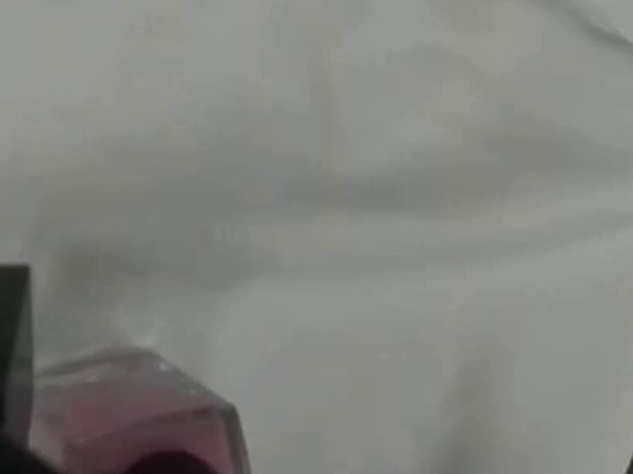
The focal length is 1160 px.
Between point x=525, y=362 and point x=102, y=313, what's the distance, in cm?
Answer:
8.5 cm
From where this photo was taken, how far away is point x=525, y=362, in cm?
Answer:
23.8 cm
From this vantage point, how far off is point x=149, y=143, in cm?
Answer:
20.5 cm
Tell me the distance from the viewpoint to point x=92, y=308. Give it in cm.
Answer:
20.3 cm
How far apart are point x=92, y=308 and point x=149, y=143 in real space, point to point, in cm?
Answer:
3.1 cm
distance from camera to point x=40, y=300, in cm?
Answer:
20.0 cm
